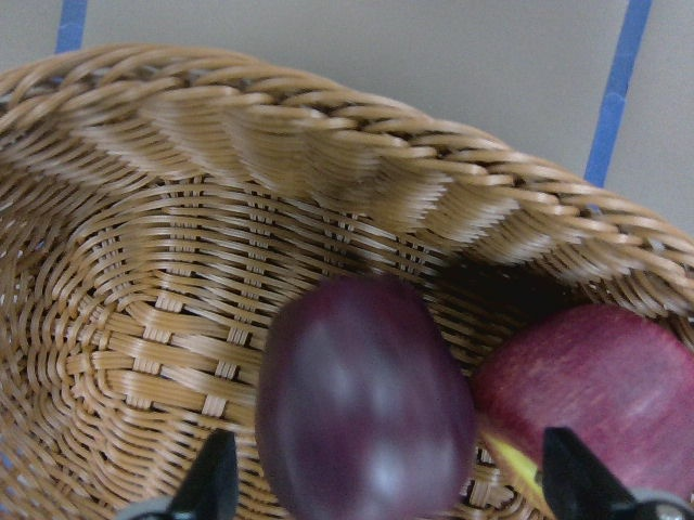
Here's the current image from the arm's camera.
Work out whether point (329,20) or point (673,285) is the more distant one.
point (329,20)

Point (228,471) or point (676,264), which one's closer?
point (228,471)

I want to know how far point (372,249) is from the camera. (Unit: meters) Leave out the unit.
0.212

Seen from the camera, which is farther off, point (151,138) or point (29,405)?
point (29,405)

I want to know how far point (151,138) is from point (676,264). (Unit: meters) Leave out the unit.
0.179

